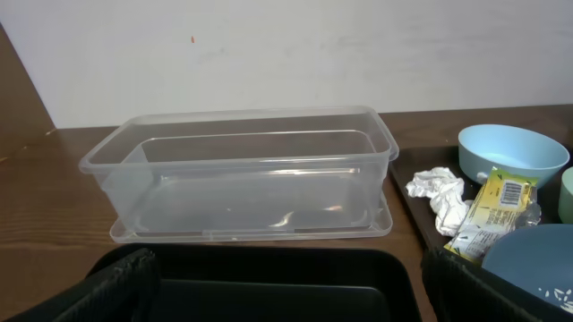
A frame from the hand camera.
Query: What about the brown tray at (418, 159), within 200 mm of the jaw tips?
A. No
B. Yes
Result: A
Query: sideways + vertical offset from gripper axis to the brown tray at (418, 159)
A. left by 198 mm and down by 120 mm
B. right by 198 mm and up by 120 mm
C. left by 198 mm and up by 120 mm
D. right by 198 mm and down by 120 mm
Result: D
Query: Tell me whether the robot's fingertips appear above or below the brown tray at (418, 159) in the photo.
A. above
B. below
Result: B
